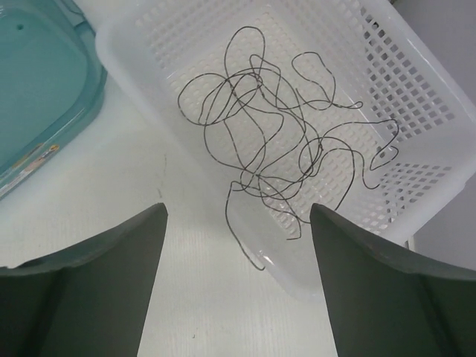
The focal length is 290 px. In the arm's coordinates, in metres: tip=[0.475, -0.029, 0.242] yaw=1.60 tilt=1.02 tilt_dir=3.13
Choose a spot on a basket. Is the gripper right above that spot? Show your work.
Basket: at (416, 89)
Going straight down, the gripper lands at: (231, 216)
Error right in the image ≈ 0.211 m
Error up in the image ≈ 0.142 m
Image right, in the arm's axes = (cos(yaw), sin(yaw)) = (cos(1.60), sin(1.60)) = (-0.029, 1.000)
Image up, in the arm's axes = (-sin(yaw), cos(yaw)) = (-1.000, -0.029)
Move = error right · image right + error up · image up = 0.211 · (-0.029, 1.000) + 0.142 · (-1.000, -0.029) = (-0.148, 0.207) m
Target = tip + move = (0.475, -0.029) + (-0.148, 0.207) = (0.327, 0.178) m
Distance to move = √((-0.148)² + 0.207²) = 0.254 m
Lined up (within 0.02 m)? 0.254 ≥ 0.02, so no
